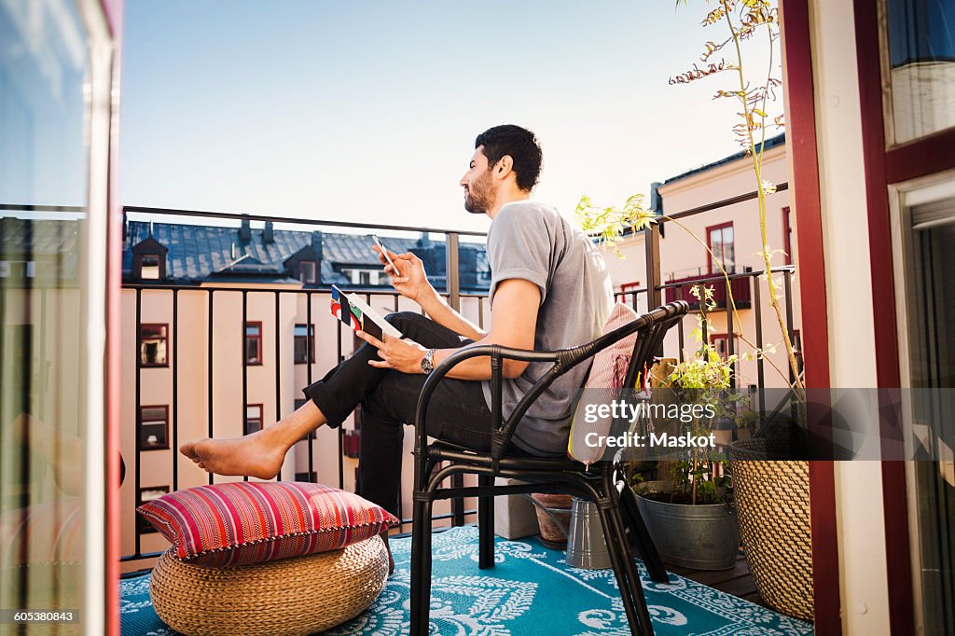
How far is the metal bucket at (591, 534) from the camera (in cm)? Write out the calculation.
Opposite edges: (588, 501), (588, 569)
Physical size ~ 21.9 cm
Apparent size = 569 - 501 = 68 px
Focal length ~ 600 px
Depth = focal length * physical size / apparent size = 600 * 21.9 / 68 = 193.2 cm
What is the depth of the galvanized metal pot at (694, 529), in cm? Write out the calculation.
Opposite edges: (649, 532), (740, 539)
Physical size ~ 29.6 cm
Apparent size = sqrt((740 - 649)**2 + (539 - 532)**2) = 91 px
Depth = focal length * physical size / apparent size = 600 * 29.6 / 91 = 195.2 cm
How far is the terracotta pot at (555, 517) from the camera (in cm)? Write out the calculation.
Opposite edges: (552, 494), (552, 546)
Physical size ~ 19.2 cm
Apparent size = 546 - 494 = 52 px
Depth = focal length * physical size / apparent size = 600 * 19.2 / 52 = 221.5 cm
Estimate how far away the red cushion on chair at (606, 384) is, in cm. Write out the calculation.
Opposite edges: (625, 304), (581, 462)
Physical size ~ 34.9 cm
Apparent size = sqrt((625 - 581)**2 + (462 - 304)**2) = 164 px
Depth = focal length * physical size / apparent size = 600 * 34.9 / 164 = 127.7 cm
